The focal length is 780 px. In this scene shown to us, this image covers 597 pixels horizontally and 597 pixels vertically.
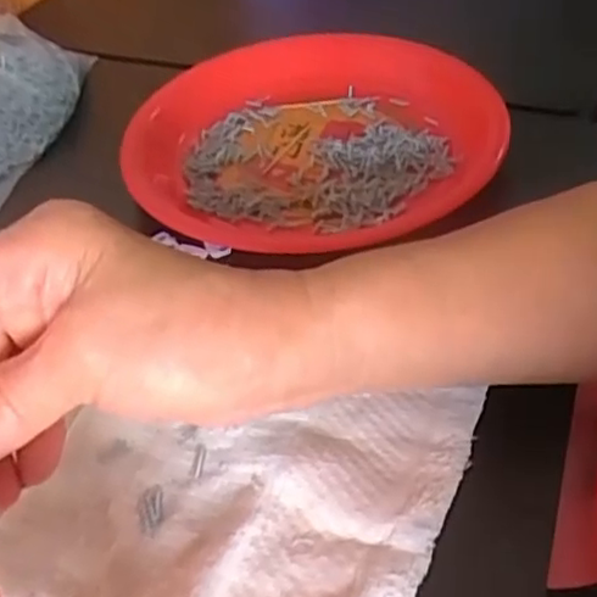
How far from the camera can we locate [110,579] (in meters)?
0.304

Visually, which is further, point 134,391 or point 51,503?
point 51,503

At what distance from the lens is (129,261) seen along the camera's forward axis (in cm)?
23.9

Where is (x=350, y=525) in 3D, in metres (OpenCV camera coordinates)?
(0.021, 0.087, 0.304)

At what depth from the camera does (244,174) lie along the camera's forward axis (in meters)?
0.484

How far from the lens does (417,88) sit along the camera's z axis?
52.7 cm

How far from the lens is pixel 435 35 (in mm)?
861

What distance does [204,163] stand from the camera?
1.629ft

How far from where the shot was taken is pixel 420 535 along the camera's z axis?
0.296m

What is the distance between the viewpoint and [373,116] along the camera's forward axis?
525mm

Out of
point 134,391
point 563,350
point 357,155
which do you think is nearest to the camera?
point 134,391

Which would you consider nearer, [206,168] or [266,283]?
[266,283]

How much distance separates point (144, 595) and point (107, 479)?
0.176ft

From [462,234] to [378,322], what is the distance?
66 millimetres

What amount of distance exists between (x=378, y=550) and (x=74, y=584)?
11.3 centimetres

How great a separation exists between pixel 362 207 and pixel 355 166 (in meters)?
0.037

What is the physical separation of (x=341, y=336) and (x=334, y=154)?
24.1cm

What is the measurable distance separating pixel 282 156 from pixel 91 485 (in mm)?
247

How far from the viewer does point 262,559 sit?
30.1 centimetres

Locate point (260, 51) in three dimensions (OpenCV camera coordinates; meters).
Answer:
(-0.026, -0.177, 0.558)

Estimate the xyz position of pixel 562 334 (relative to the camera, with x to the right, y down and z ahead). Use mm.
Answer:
(106, 14, 304)

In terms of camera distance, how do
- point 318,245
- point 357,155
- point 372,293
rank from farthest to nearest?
point 357,155 → point 318,245 → point 372,293
